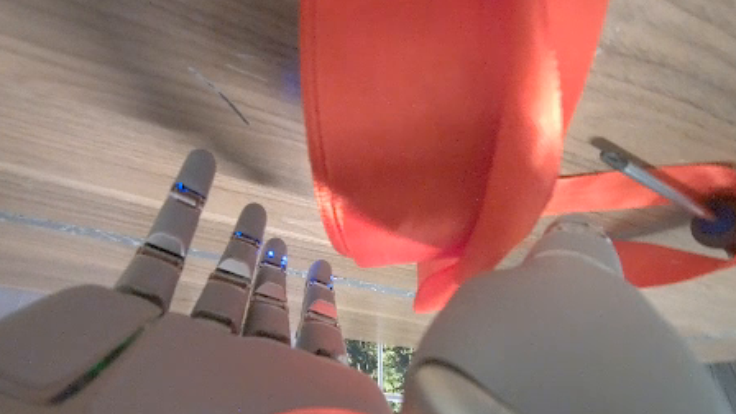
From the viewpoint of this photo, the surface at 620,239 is 28.4 cm away.
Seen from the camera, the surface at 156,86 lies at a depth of 16.7 cm.
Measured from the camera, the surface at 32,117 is 18.0 cm away.
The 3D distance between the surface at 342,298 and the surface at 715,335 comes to 50.4 cm.
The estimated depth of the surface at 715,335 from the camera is 52.9 cm.
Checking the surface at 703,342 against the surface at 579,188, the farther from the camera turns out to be the surface at 703,342.
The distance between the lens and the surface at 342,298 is 43.3 cm.
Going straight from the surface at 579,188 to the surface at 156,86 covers 23.0 cm.
